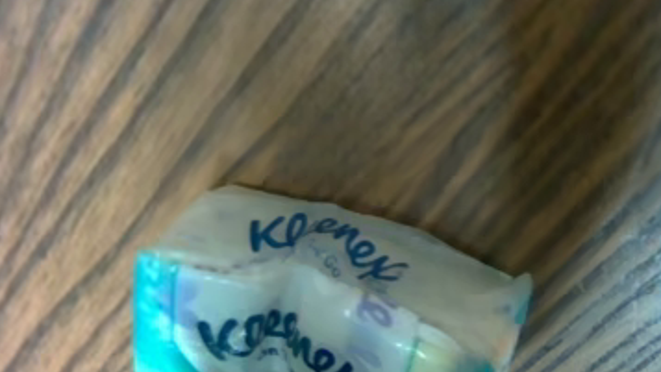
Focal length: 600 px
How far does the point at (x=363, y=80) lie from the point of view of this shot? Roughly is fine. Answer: Around 8 centimetres.
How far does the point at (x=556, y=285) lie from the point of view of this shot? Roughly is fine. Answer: Around 9 centimetres.
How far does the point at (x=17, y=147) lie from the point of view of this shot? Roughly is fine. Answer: Around 11 centimetres.
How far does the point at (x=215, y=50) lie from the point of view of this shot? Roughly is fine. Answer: Around 9 centimetres.
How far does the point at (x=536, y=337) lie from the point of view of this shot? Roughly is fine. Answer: Around 9 centimetres.
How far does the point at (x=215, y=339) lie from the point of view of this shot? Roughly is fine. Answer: Around 9 centimetres.
